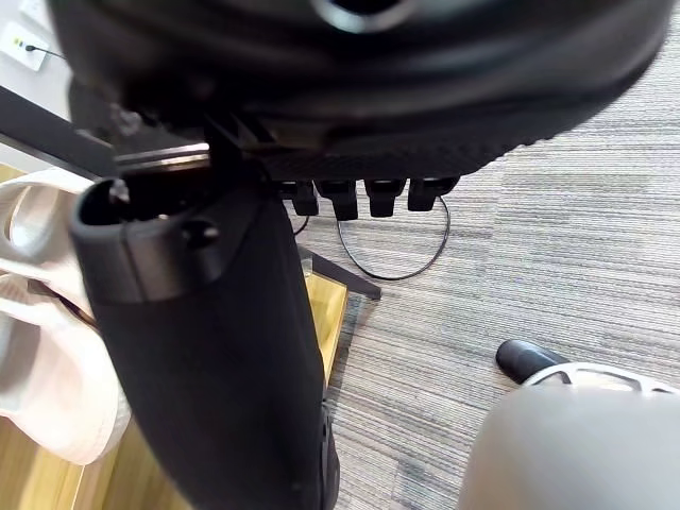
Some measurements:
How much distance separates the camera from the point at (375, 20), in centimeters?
4.0 centimeters
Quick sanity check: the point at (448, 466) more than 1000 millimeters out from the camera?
No
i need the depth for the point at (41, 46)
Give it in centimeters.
76.3 centimeters
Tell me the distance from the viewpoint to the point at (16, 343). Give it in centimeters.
24.1 centimeters
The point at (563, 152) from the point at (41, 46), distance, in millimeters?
1201 millimeters
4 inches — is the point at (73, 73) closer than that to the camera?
Yes
